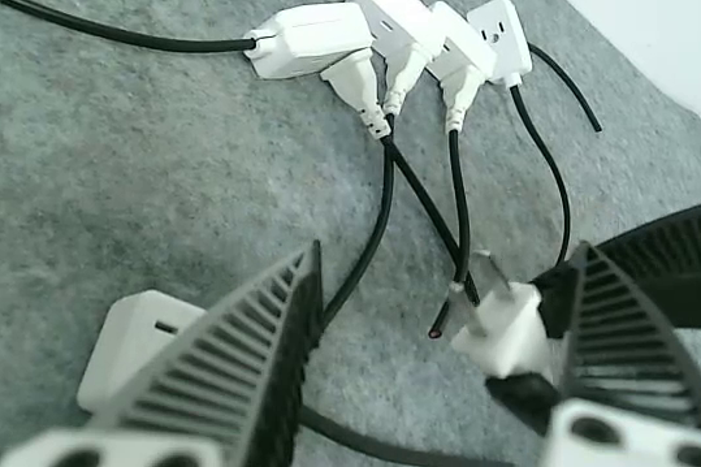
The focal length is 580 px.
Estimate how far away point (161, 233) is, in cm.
18.6
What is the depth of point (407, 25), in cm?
28.6
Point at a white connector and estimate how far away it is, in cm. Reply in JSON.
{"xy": [353, 78], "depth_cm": 25.6}
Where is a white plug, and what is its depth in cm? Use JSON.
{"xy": [306, 38], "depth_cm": 22.9}
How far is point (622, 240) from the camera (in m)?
0.156
